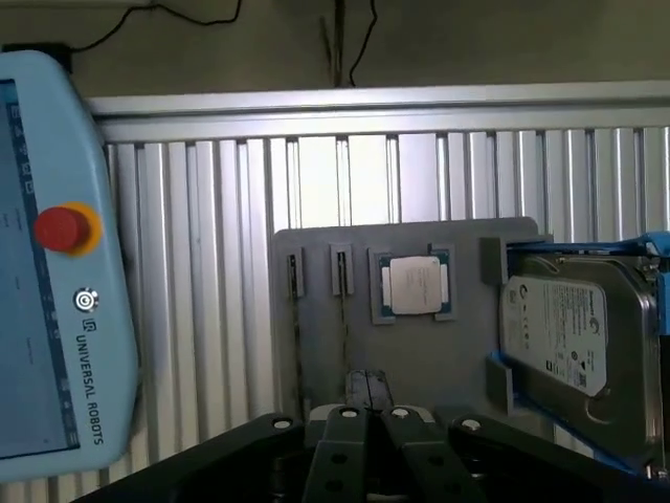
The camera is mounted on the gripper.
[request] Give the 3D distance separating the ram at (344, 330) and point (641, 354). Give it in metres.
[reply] 0.189 meters
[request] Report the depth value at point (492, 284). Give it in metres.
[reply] 0.321 meters
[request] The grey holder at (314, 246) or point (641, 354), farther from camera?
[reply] the grey holder at (314, 246)
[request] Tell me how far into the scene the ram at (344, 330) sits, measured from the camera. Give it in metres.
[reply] 0.318 meters
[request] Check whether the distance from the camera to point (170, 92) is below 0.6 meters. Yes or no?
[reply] no
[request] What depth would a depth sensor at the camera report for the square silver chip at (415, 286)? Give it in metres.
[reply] 0.306 meters
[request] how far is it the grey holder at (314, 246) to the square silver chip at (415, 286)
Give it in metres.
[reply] 0.082 meters
